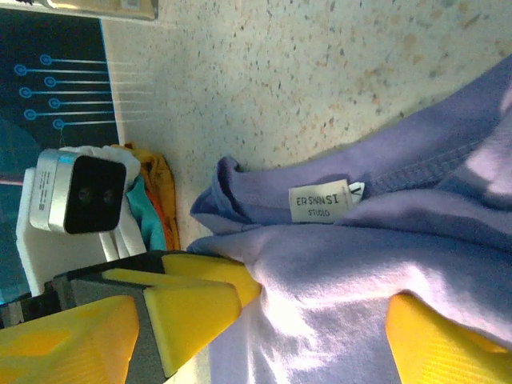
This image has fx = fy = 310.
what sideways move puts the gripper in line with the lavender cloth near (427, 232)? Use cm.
Something like 4.8 cm right.
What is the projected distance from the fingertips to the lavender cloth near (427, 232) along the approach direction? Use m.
The lavender cloth near (427, 232) is 0.008 m ahead.
